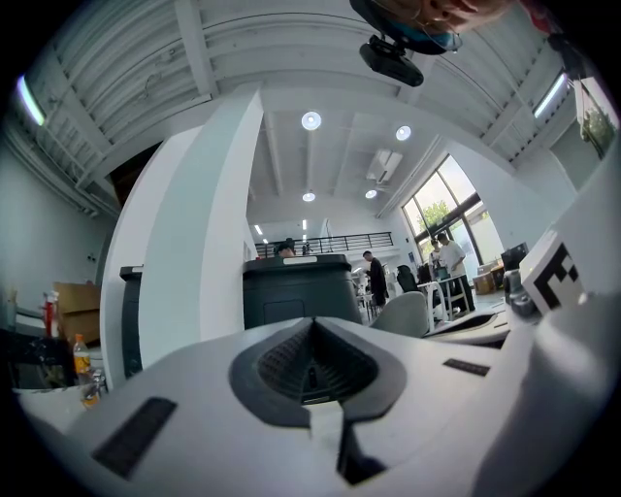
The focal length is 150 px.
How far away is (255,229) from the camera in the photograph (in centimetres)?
590.0

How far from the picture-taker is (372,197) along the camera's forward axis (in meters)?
6.157

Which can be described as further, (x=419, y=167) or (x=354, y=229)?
(x=354, y=229)

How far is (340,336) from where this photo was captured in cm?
7.8

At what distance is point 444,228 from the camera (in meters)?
4.001

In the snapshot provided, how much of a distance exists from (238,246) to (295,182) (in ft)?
18.221

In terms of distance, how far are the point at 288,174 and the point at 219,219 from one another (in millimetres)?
5376

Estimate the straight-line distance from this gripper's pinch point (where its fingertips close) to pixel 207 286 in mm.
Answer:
287

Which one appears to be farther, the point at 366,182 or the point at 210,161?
the point at 366,182

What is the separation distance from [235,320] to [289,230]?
5.712 meters

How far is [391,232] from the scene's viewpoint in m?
6.007

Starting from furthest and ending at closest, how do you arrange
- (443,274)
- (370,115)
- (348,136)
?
1. (348,136)
2. (370,115)
3. (443,274)

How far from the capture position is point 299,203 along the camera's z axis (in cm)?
588.2

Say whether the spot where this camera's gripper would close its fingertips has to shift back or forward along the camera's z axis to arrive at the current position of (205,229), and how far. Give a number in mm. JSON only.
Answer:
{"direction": "forward", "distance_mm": 185}

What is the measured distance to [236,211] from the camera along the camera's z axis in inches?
18.86

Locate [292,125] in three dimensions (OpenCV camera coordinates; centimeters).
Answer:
(-51.5, -345.9, 342.5)

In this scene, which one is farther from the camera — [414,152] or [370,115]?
[414,152]

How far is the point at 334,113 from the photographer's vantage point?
311.8 cm

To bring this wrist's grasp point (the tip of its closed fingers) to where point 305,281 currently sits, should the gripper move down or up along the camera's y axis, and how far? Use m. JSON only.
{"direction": "down", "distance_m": 0.079}

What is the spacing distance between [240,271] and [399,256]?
21.398 ft

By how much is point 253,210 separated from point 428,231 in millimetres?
6948

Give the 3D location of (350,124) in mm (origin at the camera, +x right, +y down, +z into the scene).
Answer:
(1152, -3552, 3414)

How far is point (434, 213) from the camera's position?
4.343 m

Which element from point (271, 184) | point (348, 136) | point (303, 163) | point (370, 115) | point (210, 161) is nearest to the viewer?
point (210, 161)

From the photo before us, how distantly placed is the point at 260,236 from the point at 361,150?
497.2 centimetres

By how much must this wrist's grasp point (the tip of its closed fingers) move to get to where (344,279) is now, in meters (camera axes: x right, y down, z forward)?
(0.141, 0.083, 0.511)

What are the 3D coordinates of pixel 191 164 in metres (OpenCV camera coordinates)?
(-0.399, -0.280, 0.372)
